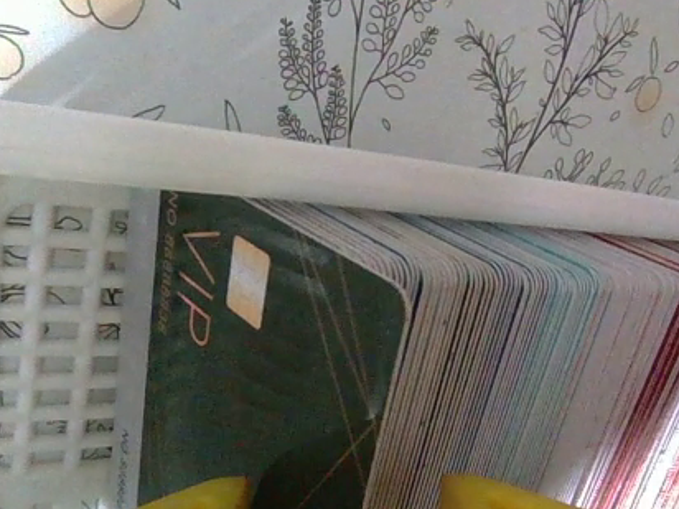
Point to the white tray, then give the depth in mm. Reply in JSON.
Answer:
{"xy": [304, 163], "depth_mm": 85}

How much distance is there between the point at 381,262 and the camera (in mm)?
80

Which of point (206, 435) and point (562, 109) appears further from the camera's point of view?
point (562, 109)

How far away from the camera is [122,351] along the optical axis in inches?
5.00

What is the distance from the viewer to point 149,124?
7.4cm

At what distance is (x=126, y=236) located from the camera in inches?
4.65

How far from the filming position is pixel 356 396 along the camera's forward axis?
8.6cm

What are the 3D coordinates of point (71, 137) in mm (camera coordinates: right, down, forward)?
(-29, -13, 71)

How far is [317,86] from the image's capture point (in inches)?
4.93

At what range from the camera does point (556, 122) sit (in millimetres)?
157

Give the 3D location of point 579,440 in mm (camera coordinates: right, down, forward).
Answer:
(42, 33, 112)

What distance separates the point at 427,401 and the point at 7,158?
0.199ft

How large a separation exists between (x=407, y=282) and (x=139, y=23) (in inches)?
2.55

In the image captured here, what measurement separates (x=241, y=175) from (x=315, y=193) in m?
0.011

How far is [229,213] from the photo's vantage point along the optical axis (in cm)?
9.4

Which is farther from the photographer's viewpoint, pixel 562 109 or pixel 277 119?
pixel 562 109

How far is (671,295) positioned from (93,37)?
10.5 centimetres

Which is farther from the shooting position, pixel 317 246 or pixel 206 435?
pixel 206 435
